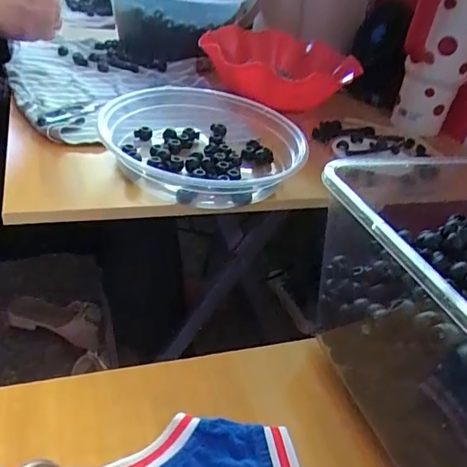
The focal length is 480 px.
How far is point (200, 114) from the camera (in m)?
0.473
